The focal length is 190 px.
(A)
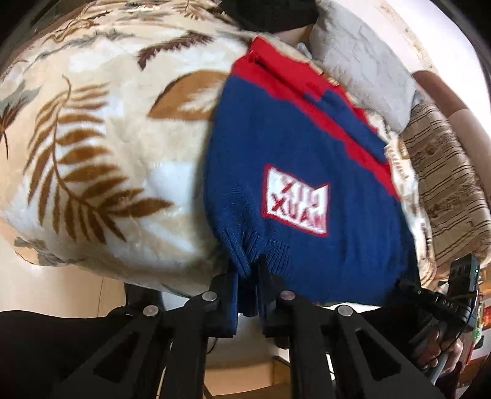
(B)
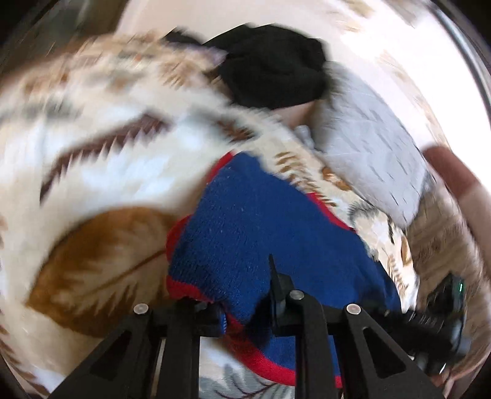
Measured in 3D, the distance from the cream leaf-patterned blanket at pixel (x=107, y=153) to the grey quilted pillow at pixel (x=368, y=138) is 22.8 inches.
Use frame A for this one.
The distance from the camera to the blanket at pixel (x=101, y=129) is 3.7 inches.
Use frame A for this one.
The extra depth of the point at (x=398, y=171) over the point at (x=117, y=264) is 11.3 inches.
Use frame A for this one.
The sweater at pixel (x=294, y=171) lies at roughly 6.2 inches from the camera.
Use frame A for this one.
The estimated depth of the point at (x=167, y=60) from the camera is 6.0 inches.
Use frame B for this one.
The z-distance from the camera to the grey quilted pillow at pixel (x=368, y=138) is 16.5 inches.
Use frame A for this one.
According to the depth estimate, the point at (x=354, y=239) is 6.8 inches from the camera.
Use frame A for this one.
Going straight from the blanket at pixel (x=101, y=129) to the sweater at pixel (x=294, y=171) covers 6.2 inches.
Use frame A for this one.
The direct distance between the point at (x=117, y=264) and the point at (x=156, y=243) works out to 2.2 inches.
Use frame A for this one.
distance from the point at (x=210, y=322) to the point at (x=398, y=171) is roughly 24.2 inches
